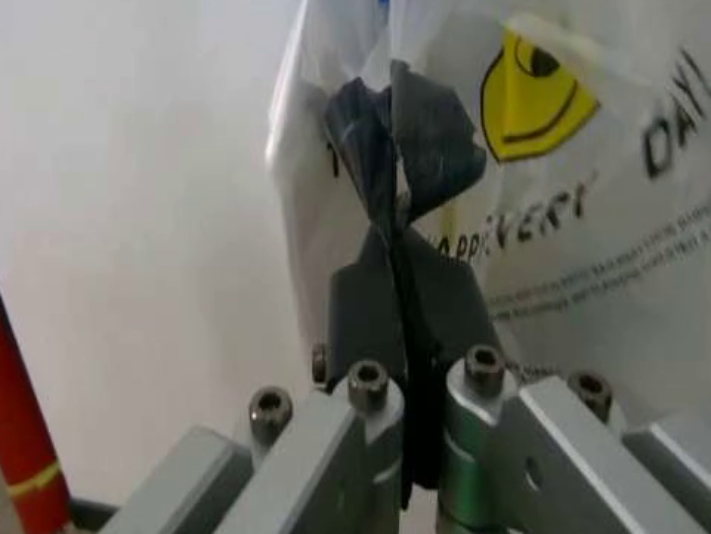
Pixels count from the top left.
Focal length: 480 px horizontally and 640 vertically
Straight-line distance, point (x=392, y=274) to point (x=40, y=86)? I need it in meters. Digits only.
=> 0.676
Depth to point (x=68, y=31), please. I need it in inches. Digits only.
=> 22.4
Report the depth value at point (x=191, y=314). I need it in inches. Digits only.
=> 24.3
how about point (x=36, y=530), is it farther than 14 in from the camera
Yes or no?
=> yes
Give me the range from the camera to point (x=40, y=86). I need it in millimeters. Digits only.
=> 613
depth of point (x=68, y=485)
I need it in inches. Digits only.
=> 34.2
